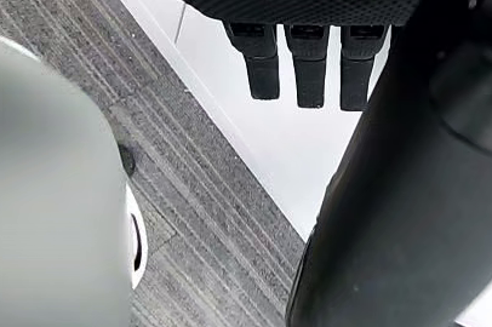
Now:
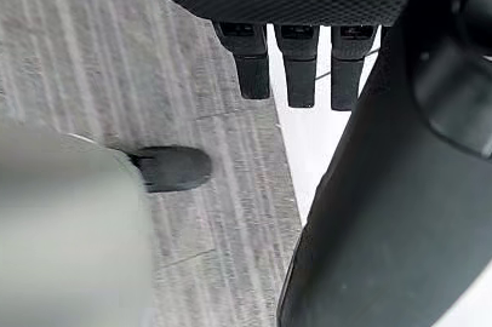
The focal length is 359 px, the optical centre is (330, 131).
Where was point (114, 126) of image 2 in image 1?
hidden
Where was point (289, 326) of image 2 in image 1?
on the gripper
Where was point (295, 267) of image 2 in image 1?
on the gripper
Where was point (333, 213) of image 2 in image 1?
on the gripper
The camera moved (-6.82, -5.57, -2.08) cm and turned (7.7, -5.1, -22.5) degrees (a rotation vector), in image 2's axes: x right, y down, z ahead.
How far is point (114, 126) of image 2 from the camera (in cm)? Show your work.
Same point in image 1: hidden, so can't triangulate
Depth ≈ 55.2 cm
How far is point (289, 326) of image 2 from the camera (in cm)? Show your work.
Same point in image 1: it moves with the camera, so can't triangulate
Depth ≈ 6.5 cm
